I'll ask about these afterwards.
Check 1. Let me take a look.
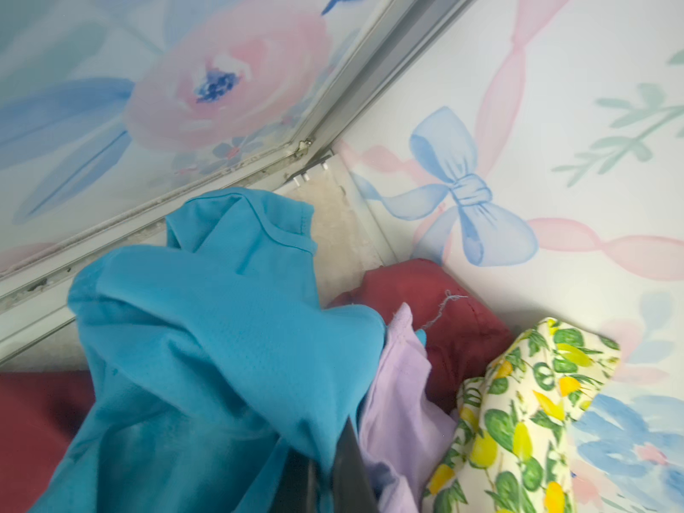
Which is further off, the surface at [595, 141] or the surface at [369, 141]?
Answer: surface at [369, 141]
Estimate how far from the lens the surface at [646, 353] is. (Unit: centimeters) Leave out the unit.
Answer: 23.4
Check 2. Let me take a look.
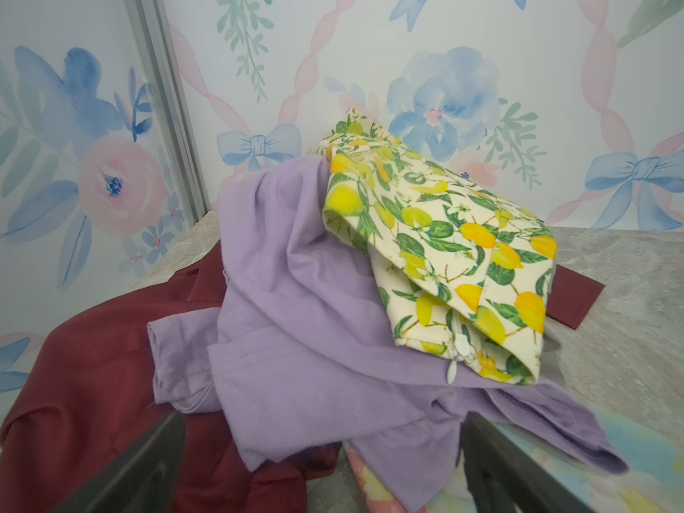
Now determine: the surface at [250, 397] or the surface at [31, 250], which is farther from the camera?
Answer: surface at [31, 250]
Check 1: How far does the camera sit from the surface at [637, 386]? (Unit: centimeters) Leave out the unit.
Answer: 25.0
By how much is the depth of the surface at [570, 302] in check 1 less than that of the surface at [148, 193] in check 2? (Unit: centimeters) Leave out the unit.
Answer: 16.0
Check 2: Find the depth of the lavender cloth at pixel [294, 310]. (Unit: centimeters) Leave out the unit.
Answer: 17.3
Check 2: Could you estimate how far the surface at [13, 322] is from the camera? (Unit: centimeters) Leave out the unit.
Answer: 24.6
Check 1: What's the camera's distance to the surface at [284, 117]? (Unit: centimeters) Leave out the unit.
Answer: 26.1
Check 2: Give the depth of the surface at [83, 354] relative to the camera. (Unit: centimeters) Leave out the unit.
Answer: 20.2
